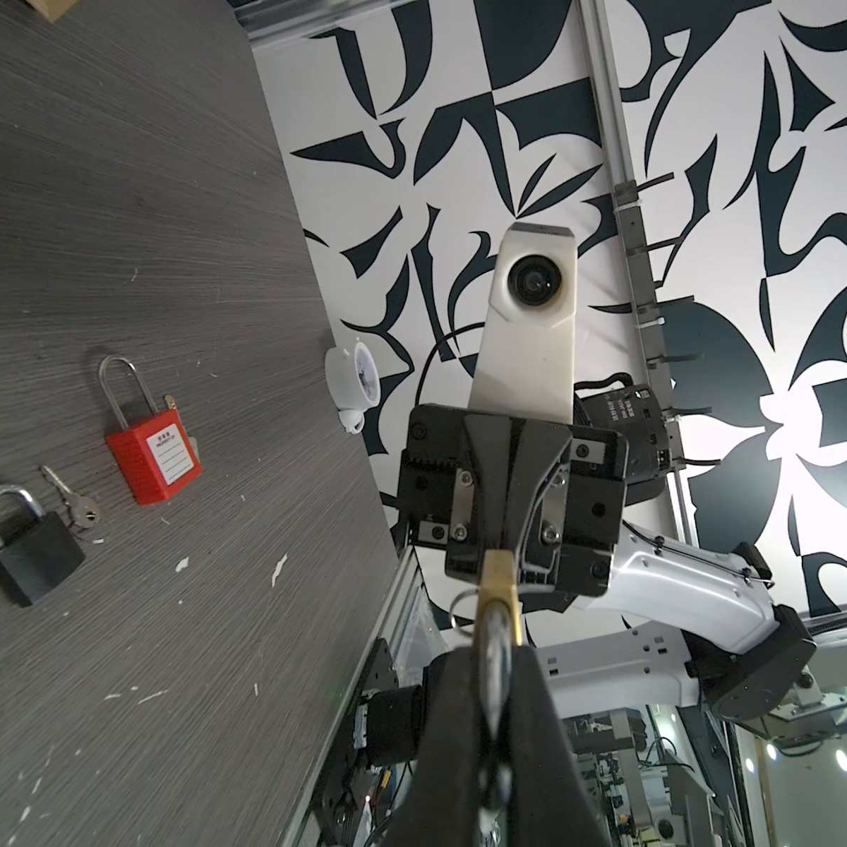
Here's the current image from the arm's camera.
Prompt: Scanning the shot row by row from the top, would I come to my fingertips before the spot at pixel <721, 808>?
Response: Yes.

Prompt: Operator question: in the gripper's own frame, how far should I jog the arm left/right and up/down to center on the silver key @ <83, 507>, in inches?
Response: The sideways and vertical offset from the gripper's axis to the silver key @ <83, 507> is 9 in to the left and 3 in down.

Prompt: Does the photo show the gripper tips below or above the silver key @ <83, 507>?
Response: The gripper tips appear below the silver key @ <83, 507> in the photo.

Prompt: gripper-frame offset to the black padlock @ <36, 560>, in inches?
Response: Move 8 in to the left, 3 in down and 4 in forward.

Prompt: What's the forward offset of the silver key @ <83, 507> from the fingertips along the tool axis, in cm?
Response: About 15 cm, forward only.

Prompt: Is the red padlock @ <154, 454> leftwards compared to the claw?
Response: yes

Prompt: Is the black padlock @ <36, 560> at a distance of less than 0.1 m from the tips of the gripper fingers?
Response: no

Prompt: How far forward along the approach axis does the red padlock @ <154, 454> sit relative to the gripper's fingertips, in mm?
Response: That'd be 188 mm.

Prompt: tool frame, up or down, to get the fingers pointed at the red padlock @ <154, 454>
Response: In the gripper's frame, the vertical direction toward the red padlock @ <154, 454> is down.

